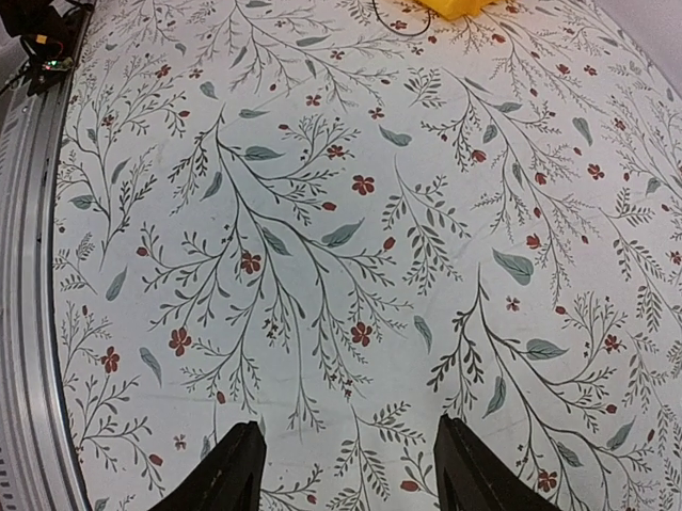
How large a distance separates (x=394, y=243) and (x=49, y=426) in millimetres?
310

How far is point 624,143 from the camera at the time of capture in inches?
10.16

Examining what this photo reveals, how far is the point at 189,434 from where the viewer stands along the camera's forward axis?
206 mm

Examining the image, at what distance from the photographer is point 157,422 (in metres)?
0.208

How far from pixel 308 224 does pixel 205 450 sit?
0.169 meters

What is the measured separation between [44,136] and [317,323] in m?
0.383

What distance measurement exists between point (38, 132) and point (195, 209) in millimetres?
278

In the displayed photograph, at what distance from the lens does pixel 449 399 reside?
0.673ft

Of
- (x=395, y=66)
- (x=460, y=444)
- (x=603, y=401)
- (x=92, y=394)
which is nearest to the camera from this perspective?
(x=460, y=444)

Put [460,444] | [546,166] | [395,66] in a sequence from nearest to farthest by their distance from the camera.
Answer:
[460,444] → [546,166] → [395,66]

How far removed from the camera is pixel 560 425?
19.2 cm

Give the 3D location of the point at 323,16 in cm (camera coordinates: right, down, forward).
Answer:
(-1.8, -25.2, 32.6)

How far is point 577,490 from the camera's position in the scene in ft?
0.573

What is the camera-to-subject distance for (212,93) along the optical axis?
298 mm

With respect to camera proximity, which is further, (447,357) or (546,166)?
(546,166)

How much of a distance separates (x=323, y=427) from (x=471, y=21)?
399 mm

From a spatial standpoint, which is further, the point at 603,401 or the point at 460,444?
the point at 603,401

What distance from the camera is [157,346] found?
22.6cm

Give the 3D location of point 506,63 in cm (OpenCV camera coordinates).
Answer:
(16.0, -18.5, 29.3)

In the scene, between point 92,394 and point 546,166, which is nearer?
point 92,394

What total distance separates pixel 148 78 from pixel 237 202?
20.4cm

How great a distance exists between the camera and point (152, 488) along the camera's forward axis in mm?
193

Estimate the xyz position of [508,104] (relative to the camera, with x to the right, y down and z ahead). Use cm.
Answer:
(14.6, -13.2, 27.5)
